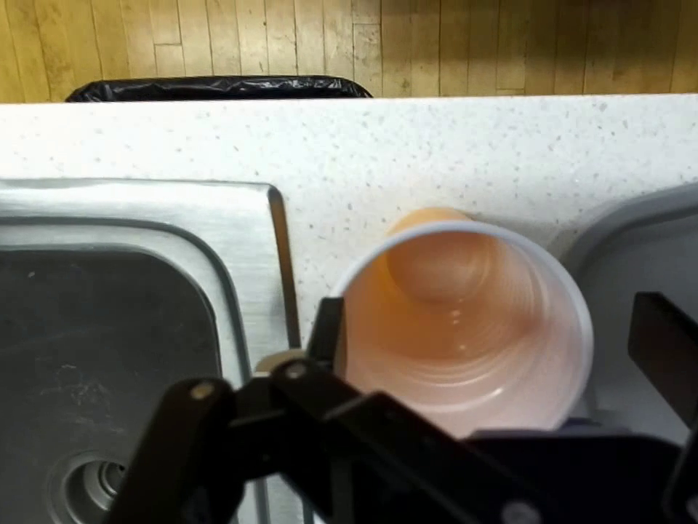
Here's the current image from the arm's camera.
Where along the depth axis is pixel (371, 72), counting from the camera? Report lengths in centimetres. approximately 108.3 cm
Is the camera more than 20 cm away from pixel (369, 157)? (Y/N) Y
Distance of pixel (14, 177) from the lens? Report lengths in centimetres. approximately 30.5 cm
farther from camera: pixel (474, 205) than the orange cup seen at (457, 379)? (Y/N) Y
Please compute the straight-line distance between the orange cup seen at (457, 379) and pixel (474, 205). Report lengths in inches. approximately 3.8 in
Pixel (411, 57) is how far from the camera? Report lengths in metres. approximately 1.065 m
